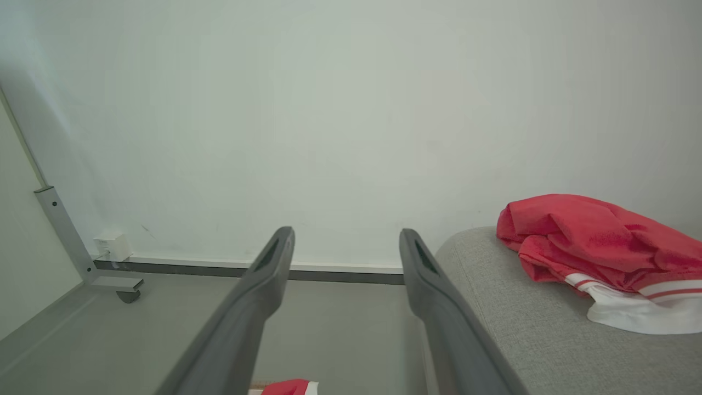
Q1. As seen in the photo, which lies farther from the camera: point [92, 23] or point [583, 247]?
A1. Between point [92, 23] and point [583, 247], the more distant from the lens is point [92, 23].

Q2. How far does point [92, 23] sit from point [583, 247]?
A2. The segment joining point [583, 247] and point [92, 23] has a length of 104.7 cm.

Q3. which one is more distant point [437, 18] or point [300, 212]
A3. Comparing point [300, 212] and point [437, 18], the more distant object is point [300, 212].

